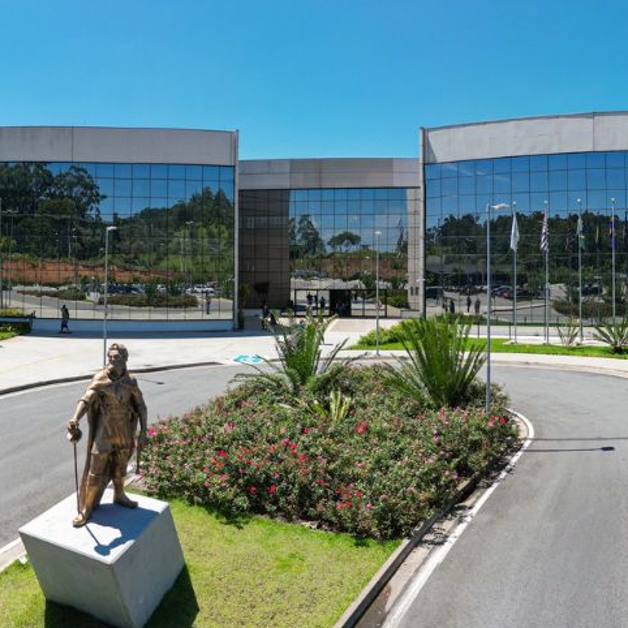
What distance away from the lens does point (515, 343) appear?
3812 cm

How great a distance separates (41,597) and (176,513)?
9.32 ft

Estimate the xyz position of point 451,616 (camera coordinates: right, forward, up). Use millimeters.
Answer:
(1649, 7768, -3645)

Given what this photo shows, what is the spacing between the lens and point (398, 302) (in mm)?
57750

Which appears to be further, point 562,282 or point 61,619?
point 562,282

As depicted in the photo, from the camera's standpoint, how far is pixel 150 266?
44.6m

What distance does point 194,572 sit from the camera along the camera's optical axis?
27.2 ft

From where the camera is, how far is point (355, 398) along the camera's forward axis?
51.6 ft

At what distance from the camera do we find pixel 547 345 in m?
35.9

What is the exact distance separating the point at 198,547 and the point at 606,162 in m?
44.9

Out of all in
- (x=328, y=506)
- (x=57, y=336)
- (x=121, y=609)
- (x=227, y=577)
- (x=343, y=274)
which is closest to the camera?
(x=121, y=609)

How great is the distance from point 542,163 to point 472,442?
38305mm

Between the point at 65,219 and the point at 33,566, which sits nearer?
the point at 33,566

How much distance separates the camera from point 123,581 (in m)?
6.62

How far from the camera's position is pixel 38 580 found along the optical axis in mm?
7394

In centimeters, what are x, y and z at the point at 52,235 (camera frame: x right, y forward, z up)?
(-1822, 4399, 550)

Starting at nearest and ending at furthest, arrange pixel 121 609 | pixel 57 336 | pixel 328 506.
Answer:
1. pixel 121 609
2. pixel 328 506
3. pixel 57 336

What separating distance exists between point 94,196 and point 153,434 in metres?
35.6

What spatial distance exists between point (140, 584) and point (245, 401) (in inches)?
326

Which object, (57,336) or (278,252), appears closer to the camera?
(57,336)

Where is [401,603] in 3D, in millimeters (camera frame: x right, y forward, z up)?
(1099, 8075, -3638)

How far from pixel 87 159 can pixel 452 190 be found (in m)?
26.9

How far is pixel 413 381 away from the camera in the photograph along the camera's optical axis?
16147 mm
